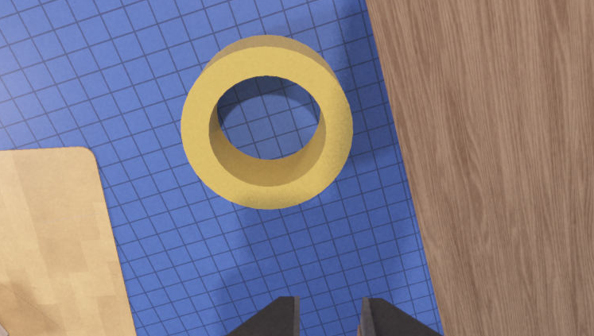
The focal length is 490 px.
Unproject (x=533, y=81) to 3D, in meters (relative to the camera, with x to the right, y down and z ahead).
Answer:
(0.526, -0.193, 1.078)

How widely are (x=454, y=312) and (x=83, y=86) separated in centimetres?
123.4

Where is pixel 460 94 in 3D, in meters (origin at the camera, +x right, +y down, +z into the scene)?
(0.366, -0.164, 1.085)

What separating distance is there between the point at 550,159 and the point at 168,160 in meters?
1.05

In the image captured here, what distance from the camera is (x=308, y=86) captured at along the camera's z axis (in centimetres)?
30.3

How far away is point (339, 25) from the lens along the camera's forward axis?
0.34m

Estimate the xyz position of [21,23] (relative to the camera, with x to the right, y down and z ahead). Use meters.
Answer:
(-0.184, -0.097, 0.329)

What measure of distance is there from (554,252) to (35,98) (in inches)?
50.69

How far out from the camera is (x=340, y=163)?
325 mm

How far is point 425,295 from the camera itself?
43.1 centimetres

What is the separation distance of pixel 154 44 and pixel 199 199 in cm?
12.2

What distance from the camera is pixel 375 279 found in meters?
0.42

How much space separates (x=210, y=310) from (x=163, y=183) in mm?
129

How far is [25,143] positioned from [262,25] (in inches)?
7.68

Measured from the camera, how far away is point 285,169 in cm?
35.2

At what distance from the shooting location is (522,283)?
130.1cm

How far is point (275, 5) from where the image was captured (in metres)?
0.33

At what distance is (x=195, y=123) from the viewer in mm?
310
